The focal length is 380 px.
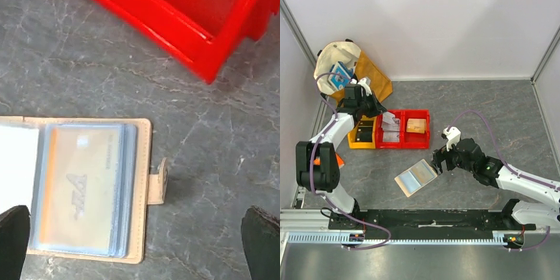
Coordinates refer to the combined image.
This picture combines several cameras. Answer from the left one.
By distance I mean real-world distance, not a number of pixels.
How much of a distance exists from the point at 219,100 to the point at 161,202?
0.275 feet

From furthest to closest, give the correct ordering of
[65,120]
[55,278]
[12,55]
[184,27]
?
[12,55]
[65,120]
[55,278]
[184,27]

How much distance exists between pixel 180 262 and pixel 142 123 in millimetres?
102

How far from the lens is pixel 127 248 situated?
254 mm

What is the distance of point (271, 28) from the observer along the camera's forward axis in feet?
0.914

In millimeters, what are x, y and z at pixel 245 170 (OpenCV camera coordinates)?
(72, 21, 258)

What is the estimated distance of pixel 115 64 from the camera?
0.296 metres

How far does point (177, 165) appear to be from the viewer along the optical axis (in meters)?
0.268

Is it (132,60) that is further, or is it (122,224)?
(132,60)

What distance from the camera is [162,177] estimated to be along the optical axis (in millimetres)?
259

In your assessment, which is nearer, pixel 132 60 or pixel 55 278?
pixel 55 278

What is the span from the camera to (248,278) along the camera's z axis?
24.0 centimetres

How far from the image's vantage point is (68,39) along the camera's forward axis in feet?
1.017

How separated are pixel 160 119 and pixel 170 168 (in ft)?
0.122

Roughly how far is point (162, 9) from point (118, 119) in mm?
82

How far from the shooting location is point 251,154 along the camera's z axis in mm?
259

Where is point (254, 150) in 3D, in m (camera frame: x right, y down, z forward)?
(0.079, 0.007, 0.260)
